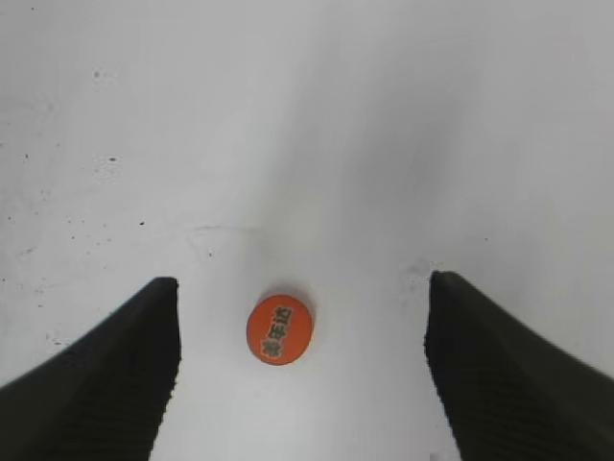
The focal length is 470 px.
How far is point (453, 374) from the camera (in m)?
0.103
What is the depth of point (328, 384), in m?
0.211
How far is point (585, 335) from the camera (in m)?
0.208
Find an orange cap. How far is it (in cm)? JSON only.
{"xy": [280, 324], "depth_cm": 20.3}
